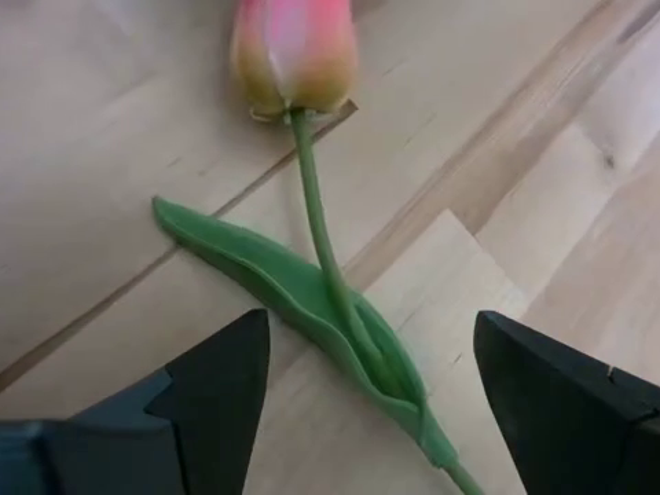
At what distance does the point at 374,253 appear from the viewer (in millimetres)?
136

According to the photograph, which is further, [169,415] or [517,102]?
[517,102]

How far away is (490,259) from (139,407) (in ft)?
0.39

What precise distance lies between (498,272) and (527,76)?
0.08 meters

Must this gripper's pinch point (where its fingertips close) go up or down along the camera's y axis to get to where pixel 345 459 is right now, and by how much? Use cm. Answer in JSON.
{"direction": "down", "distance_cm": 3.7}

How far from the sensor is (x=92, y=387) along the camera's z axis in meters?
0.10

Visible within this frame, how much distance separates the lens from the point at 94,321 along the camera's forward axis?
0.358ft

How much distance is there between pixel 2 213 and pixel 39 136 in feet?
0.07

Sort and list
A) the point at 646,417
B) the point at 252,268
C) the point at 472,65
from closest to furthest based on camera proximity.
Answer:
the point at 646,417, the point at 252,268, the point at 472,65

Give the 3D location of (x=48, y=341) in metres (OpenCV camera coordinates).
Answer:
(-0.067, 0.022, 0.105)

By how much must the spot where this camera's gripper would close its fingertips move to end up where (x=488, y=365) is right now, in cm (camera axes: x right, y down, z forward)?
(2.4, 0.6, -1.3)

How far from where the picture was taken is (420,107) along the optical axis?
153 mm

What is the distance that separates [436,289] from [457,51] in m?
0.09

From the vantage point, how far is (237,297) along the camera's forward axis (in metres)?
0.12

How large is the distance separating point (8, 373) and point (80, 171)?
0.170 feet

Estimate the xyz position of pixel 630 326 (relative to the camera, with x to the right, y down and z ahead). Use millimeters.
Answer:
(110, 29, 160)

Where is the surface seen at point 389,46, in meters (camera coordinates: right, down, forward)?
(0.021, -0.071, 0.156)

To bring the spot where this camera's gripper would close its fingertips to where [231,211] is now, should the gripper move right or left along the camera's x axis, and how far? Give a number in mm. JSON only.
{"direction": "left", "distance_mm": 39}

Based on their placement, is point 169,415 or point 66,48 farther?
point 66,48

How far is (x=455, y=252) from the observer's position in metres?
0.14

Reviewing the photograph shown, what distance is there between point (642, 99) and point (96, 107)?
0.702 ft

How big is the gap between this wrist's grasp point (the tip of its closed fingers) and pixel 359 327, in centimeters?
1.2

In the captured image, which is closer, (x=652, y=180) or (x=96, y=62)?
(x=96, y=62)

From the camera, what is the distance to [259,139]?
0.13m

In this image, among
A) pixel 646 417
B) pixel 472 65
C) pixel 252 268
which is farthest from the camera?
pixel 472 65

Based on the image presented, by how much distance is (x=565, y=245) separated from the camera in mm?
159

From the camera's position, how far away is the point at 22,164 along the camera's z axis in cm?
11.3
